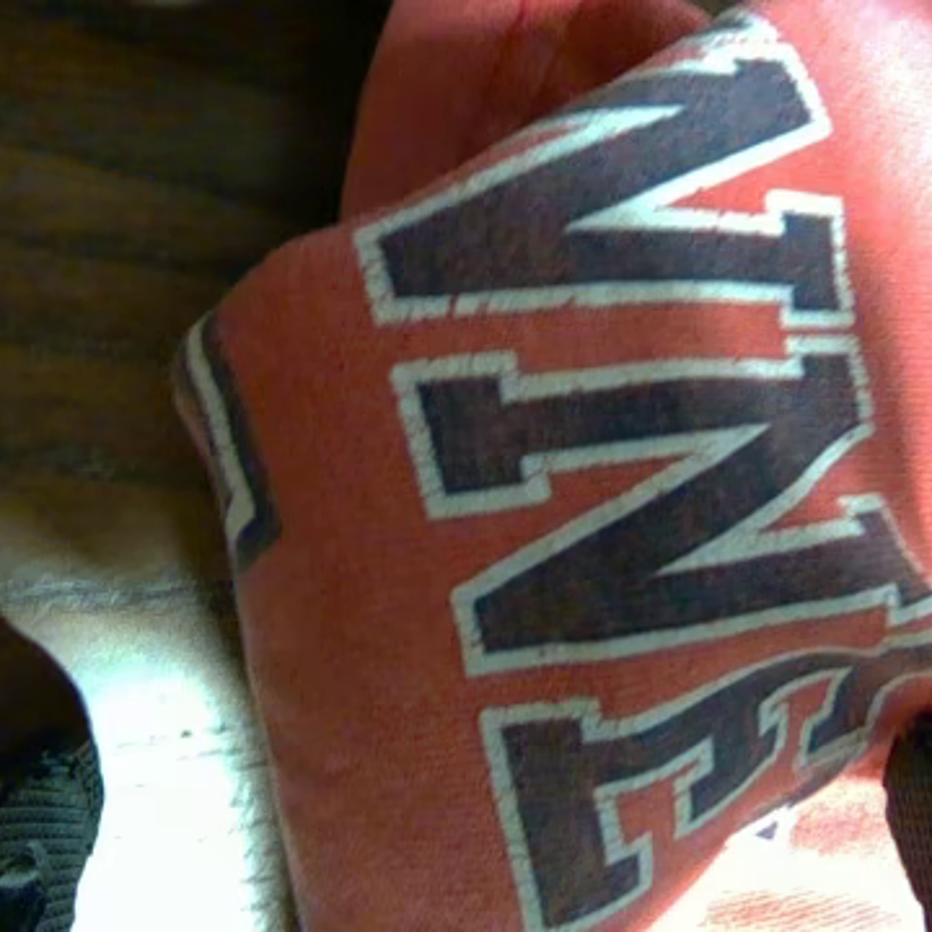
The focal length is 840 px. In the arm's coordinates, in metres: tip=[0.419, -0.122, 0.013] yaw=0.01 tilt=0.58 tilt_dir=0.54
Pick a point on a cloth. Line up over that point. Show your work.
Cloth: pixel (726, 418)
Going straight down, the gripper lands at: (484, 765)
Error right in the image ≈ 0.014 m
Error up in the image ≈ 0.041 m
Image right, in the arm's axes = (cos(yaw), sin(yaw)) = (cos(0.01), sin(0.01)) = (1.000, 0.010)
Image up, in the arm's axes = (-sin(yaw), cos(yaw)) = (-0.010, 1.000)
Move = error right · image right + error up · image up = 0.014 · (1.000, 0.010) + 0.041 · (-0.010, 1.000) = (0.014, 0.041) m
Target = tip + move = (0.419, -0.122) + (0.014, 0.041) = (0.433, -0.081) m
Distance to move = √(0.014² + 0.041²) = 0.043 m
Lined up already (within 0.02 m)? 0.043 ≥ 0.02, so no
